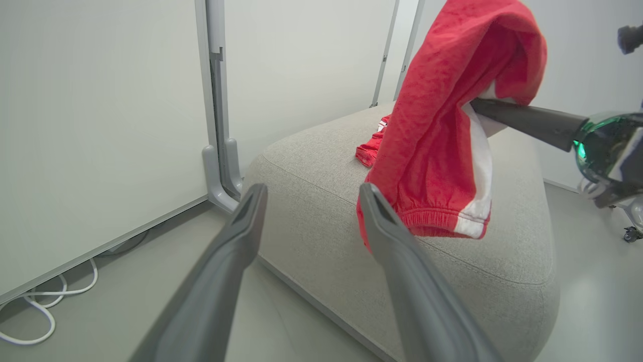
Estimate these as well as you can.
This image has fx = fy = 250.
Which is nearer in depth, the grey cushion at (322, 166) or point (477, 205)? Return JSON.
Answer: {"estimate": "point (477, 205)"}
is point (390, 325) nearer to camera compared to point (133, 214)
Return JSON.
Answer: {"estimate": true}
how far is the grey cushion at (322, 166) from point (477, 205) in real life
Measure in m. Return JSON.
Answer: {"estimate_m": 0.294}
